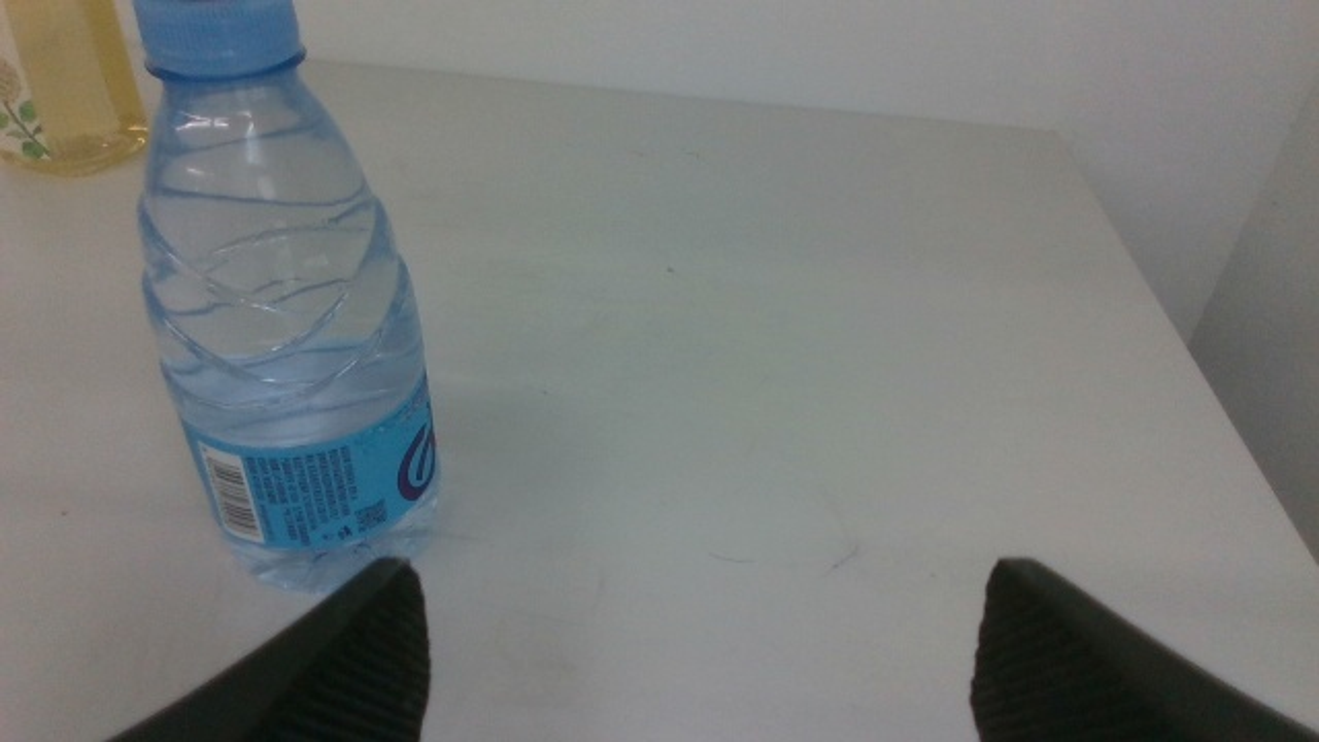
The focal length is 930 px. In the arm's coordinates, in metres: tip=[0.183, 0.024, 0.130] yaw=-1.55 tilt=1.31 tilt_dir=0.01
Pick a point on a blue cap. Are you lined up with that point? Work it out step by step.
Blue cap: pixel (219, 38)
Where the gripper would land, going straight down: below the picture
Gap right in the picture ≈ -0.097 m
Gap up in the picture ≈ 0.110 m
Picture right, in the arm's axes = (cos(yaw), sin(yaw)) = (cos(-1.55), sin(-1.55)) = (0.021, -1.000)
Picture up, in the arm's axes = (-sin(yaw), cos(yaw)) = (1.000, 0.021)
Move = gap right × picture right + gap up × picture up = -0.097 × (0.021, -1.000) + 0.110 × (1.000, 0.021) = (0.108, 0.099) m
New position = tip + move = (0.183, 0.024) + (0.108, 0.099) = (0.291, 0.123) m
Length of the move = √(0.108² + 0.099²) = 0.147 m
Lined up (within 0.02 m)? 0.147 ≥ 0.02, so no
